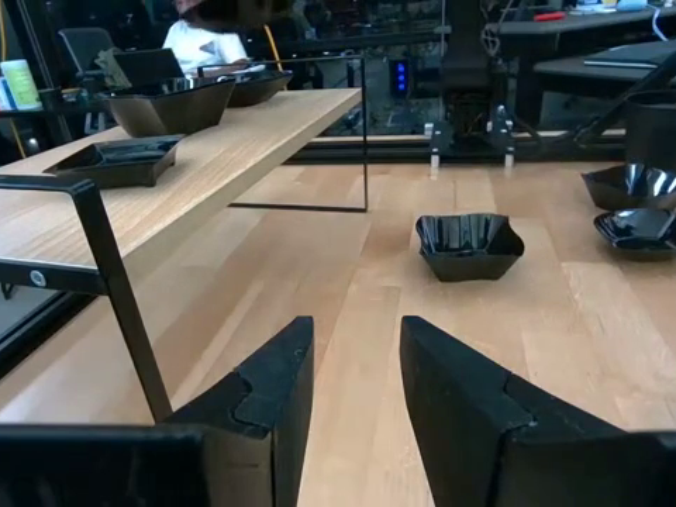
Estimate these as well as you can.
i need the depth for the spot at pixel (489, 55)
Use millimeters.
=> 614 mm
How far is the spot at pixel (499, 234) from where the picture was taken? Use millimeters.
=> 422 mm
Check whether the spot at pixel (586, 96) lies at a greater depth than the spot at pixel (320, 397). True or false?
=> true
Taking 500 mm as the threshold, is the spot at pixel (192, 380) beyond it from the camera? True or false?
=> false
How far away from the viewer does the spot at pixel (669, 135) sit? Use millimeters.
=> 490 mm
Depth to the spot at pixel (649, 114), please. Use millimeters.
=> 500 mm
